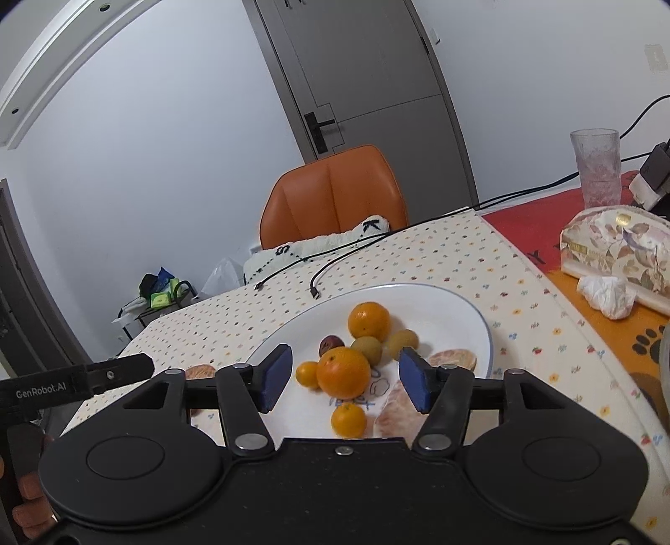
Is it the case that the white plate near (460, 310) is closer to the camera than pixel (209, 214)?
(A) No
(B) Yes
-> B
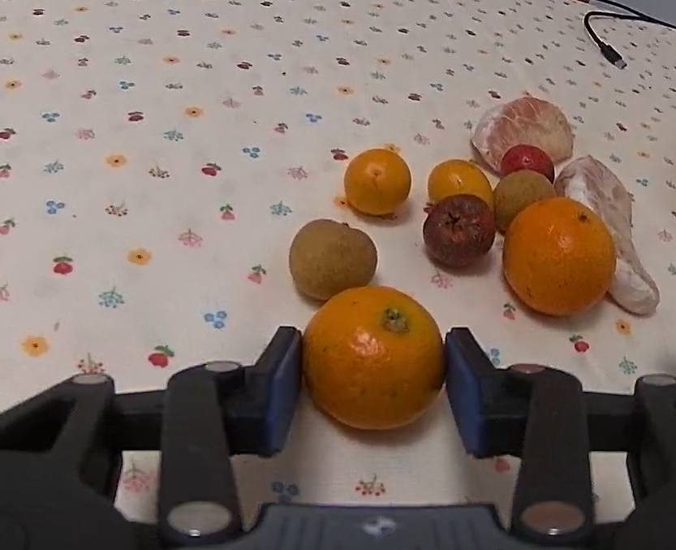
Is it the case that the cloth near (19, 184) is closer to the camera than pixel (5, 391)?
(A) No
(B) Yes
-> A
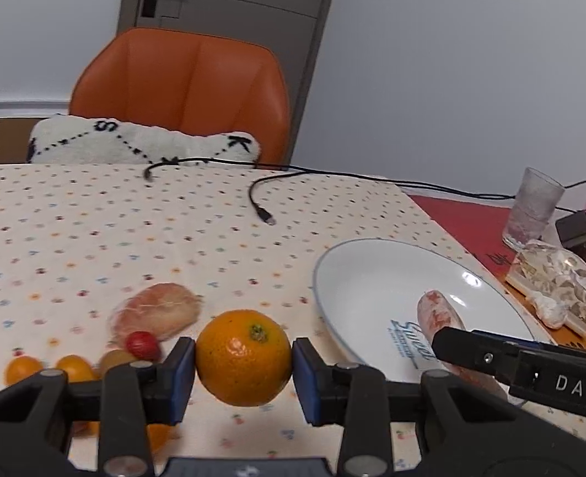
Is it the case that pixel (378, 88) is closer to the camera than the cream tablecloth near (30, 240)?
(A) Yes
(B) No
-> B
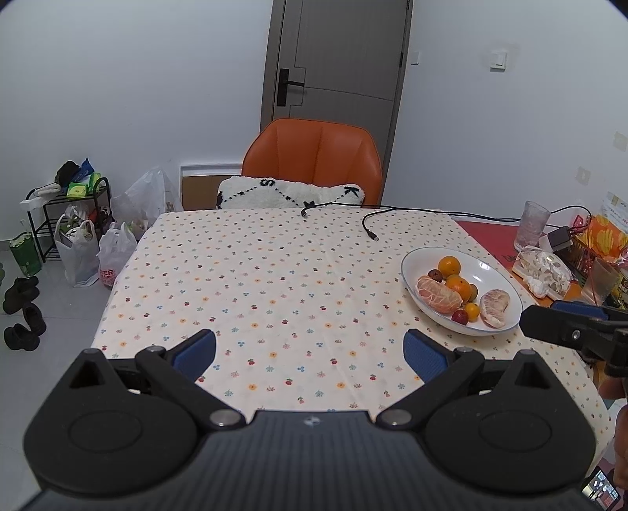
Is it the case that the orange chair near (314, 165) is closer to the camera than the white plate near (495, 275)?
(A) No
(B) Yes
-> A
